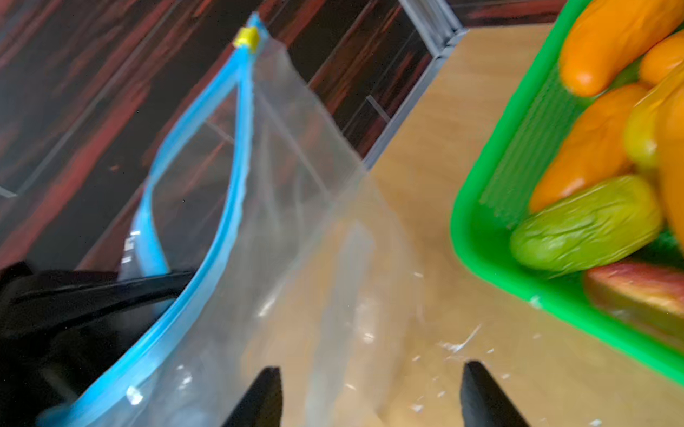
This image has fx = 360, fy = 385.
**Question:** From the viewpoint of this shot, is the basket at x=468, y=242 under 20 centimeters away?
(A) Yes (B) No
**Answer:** (B) No

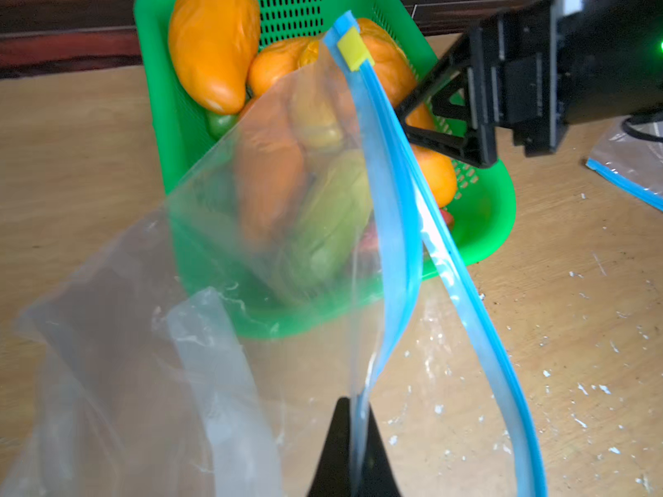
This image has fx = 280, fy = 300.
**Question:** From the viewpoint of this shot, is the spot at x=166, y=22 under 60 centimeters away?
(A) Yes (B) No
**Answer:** (A) Yes

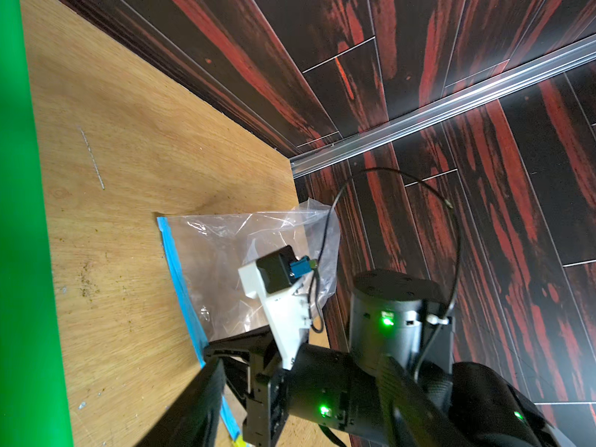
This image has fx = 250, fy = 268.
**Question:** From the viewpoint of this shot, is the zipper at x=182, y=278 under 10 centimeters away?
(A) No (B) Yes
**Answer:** (A) No

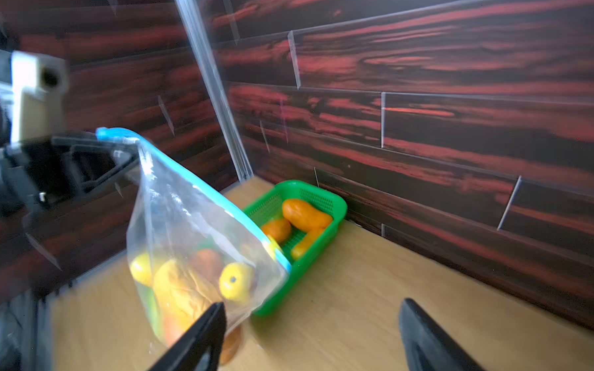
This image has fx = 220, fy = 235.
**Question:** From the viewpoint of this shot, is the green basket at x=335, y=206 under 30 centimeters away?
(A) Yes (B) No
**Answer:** (B) No

